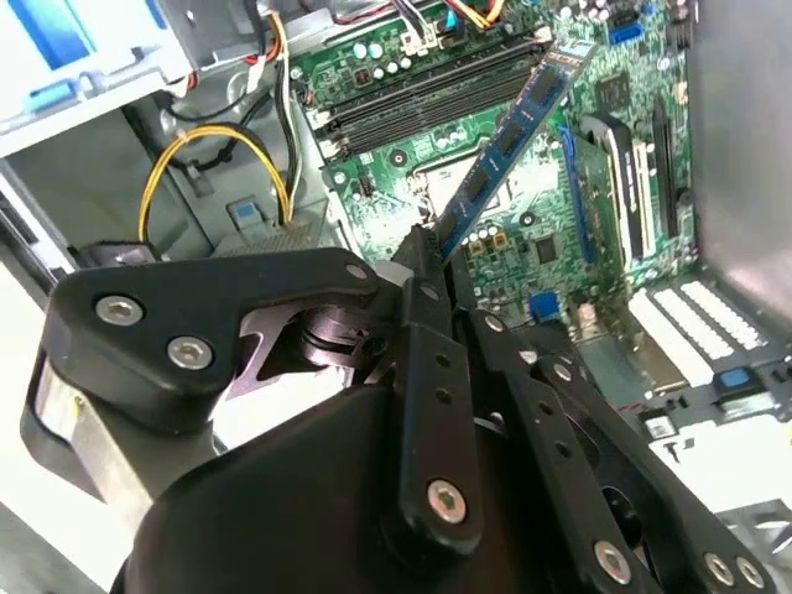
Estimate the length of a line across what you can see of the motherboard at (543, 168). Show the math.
Actual size ≈ 25.8 cm
Edge pixels: (324, 173), (690, 165)
Apparent size = √((690 − 324)² + (173 − 165)²) = 366 px
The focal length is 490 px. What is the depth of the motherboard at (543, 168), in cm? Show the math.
Distance from the camera = focal length × actual size ÷ apparent size = 490 × 25.8 ÷ 366 = 34.5 cm
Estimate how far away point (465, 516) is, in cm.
6.4
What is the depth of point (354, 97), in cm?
31.0
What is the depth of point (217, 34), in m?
0.204
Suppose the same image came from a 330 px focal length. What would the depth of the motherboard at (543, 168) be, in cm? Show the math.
Distance from the camera = focal length × actual size ÷ apparent size = 330 × 25.8 ÷ 366 = 23.3 cm
